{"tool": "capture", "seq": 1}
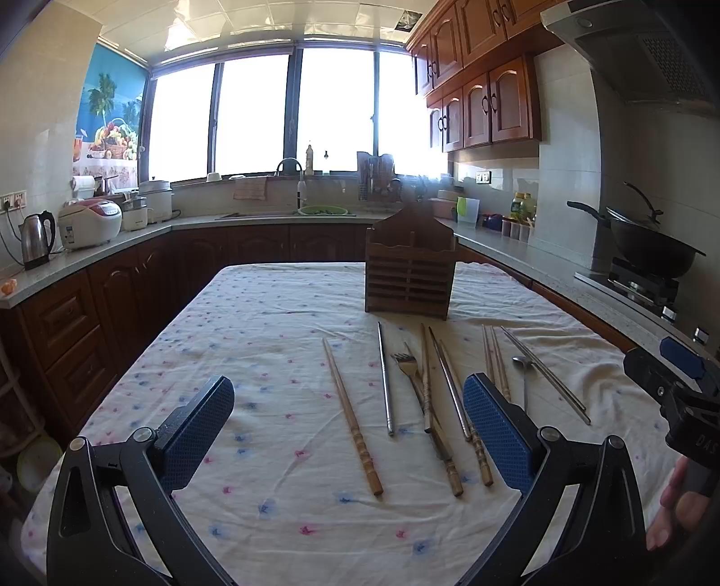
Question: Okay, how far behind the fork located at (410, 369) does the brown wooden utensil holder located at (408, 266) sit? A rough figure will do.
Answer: by 0.11 m

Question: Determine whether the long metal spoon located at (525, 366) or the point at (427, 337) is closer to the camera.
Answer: It's the long metal spoon located at (525, 366).

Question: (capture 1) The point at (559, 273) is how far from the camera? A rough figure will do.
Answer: 0.56 m from the camera.

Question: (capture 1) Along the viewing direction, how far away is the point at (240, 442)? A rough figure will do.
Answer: Depth: 0.20 m.

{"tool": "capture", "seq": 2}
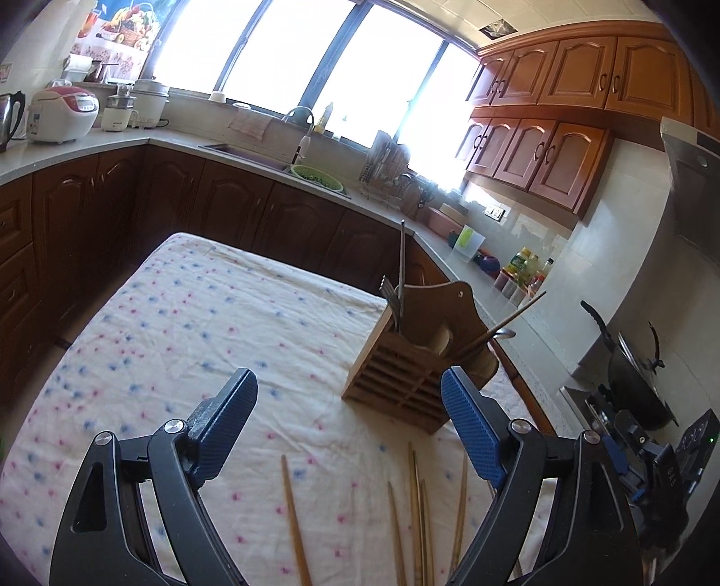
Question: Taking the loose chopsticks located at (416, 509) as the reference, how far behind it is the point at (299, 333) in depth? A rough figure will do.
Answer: Just about 0.18 m.

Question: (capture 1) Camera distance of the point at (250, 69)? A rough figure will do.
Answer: I'd estimate 1.61 m.

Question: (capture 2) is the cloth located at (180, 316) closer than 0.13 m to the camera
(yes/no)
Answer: no

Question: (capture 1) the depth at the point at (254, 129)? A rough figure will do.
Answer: Roughly 1.82 m.

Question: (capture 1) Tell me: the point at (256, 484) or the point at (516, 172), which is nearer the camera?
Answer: That's the point at (256, 484).

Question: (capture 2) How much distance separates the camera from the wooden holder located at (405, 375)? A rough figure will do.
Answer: The wooden holder located at (405, 375) sits about 0.30 m away.

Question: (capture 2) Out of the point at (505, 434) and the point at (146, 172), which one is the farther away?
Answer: The point at (146, 172).

